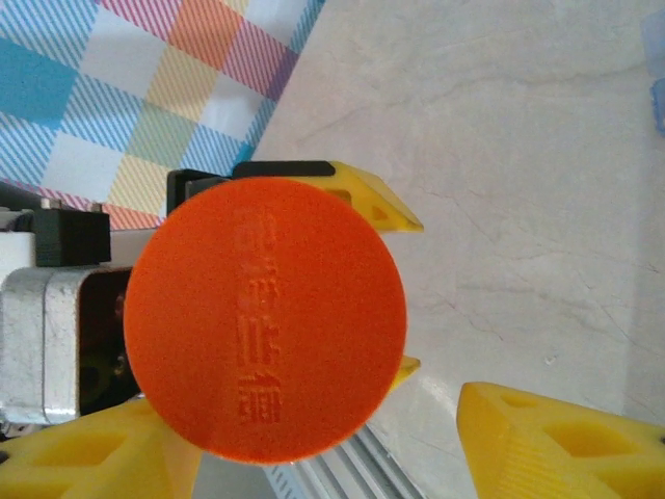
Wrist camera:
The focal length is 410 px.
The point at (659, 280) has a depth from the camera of 26.7 centimetres.
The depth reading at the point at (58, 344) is 10.3 centimetres.
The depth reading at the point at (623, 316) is 27.7 centimetres.
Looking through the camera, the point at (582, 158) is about 31.4 centimetres away.
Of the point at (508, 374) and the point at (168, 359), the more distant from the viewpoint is the point at (508, 374).
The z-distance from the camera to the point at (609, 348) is 27.9 centimetres.
